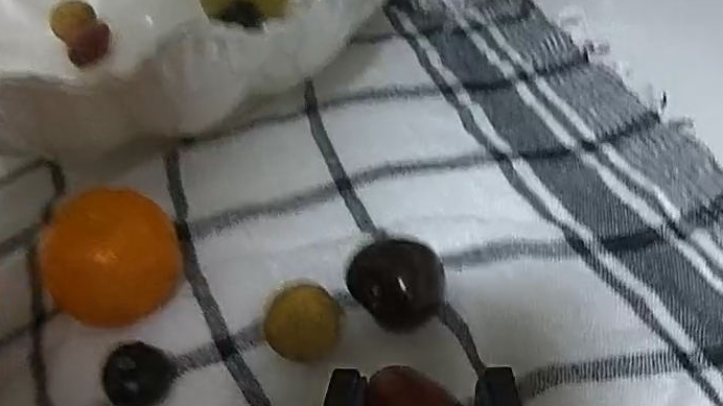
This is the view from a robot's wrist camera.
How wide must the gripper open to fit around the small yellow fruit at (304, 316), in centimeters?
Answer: 2.2 centimeters
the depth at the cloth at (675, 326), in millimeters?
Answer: 190 millimeters
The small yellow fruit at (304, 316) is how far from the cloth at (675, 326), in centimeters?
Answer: 11.3 centimeters
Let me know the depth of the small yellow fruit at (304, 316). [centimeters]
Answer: 17.6 centimeters
